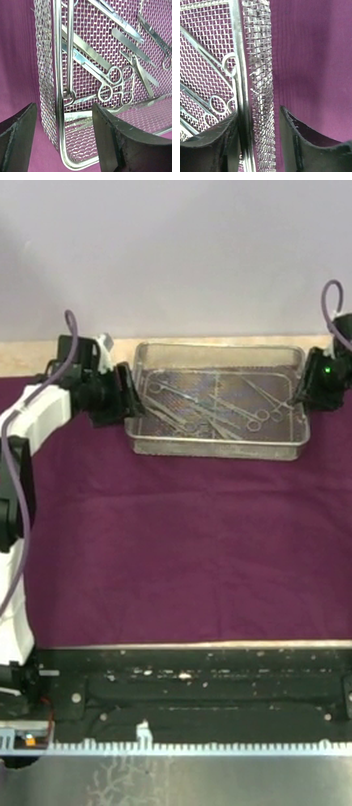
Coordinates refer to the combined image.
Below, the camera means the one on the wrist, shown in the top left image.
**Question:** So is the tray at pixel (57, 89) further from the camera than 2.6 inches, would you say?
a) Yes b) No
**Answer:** a

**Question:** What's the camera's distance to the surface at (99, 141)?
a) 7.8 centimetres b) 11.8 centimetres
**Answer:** b

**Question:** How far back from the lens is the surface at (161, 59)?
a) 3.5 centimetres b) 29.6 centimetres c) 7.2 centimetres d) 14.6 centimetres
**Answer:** b

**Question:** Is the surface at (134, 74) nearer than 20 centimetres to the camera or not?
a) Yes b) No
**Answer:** b

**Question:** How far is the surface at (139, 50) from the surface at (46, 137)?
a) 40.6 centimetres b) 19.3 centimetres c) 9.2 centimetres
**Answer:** b

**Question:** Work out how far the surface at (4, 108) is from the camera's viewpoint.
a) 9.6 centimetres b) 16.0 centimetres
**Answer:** b

